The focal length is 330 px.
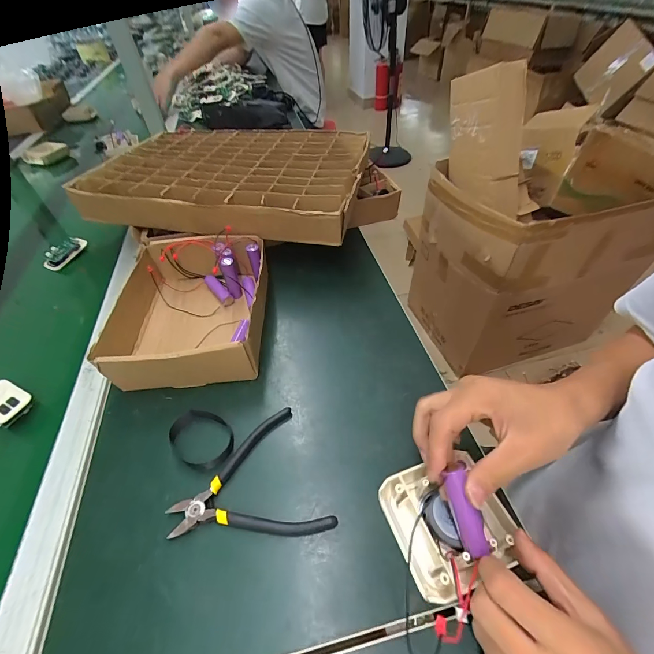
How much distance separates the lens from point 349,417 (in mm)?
369

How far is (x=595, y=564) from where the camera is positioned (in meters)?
0.240

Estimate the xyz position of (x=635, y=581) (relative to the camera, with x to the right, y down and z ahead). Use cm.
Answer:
(19.6, 16.2, 20.9)

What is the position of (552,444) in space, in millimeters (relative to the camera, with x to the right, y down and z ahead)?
(163, 85, 237)

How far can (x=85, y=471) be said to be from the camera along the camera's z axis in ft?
1.101

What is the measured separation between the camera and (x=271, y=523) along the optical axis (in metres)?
0.293

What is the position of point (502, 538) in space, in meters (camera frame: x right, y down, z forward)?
(0.144, 0.174, 0.271)

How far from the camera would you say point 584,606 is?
8.38 inches

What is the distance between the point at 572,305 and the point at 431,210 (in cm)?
55.7

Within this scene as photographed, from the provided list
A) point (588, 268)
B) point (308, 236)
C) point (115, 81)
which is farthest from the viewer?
point (115, 81)

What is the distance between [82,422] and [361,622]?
353 millimetres

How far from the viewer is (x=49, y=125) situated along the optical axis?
3.538 ft

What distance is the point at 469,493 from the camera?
0.779ft

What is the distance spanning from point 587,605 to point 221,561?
0.269m

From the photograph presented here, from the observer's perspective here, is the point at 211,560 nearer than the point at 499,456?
No

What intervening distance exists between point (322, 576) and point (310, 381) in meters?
0.193

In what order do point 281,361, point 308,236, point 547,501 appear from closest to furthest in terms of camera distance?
1. point 547,501
2. point 281,361
3. point 308,236

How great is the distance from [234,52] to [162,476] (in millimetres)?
1764

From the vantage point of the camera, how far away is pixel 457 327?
1.174 metres

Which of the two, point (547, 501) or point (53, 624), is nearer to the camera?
point (53, 624)

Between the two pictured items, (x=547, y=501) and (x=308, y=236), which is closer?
(x=547, y=501)

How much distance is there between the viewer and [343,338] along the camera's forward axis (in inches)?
17.98

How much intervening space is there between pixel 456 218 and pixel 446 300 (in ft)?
1.166
